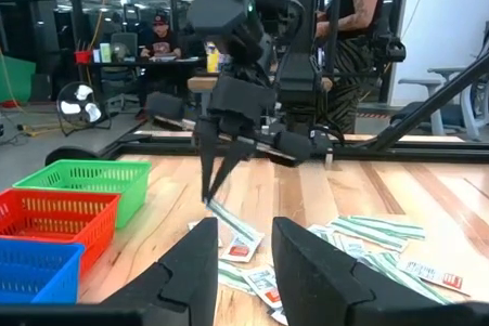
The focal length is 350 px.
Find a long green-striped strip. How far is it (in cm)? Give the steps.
Pixel: (358, 231)
Opposite edges: (331, 222), (405, 246)
Size in pixels = √((405 − 331)² + (246 − 222)²) = 78 px
Real size ≈ 8.7 cm
Distance from the camera = focal length × real size ÷ size in pixels = 350 × 8.7 ÷ 78 = 39.0 cm
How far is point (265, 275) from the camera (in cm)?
35.2
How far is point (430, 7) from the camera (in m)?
3.350
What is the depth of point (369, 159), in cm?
65.9
